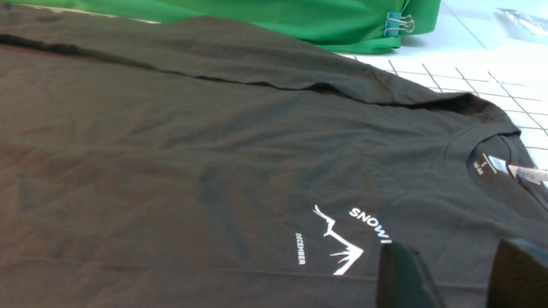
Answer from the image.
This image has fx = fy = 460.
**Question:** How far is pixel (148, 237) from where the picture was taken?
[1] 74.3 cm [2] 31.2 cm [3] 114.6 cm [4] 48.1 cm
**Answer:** [2] 31.2 cm

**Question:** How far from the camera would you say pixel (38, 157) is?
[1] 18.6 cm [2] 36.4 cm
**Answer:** [2] 36.4 cm

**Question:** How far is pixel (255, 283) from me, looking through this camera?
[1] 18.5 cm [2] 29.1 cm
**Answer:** [2] 29.1 cm

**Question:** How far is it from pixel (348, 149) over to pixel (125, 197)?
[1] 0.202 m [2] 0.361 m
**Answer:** [1] 0.202 m

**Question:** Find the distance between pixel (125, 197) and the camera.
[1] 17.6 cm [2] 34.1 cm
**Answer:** [2] 34.1 cm

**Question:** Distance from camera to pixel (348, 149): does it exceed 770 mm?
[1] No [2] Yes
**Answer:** [1] No

